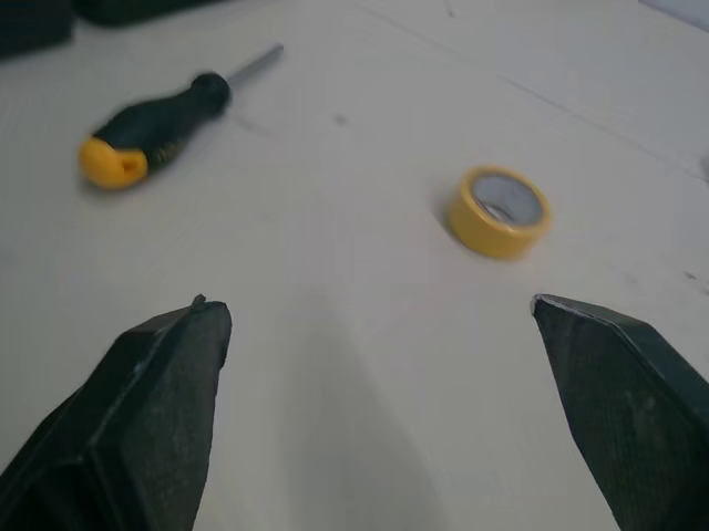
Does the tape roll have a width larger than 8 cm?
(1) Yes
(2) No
2
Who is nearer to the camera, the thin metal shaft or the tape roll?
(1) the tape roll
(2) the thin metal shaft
1
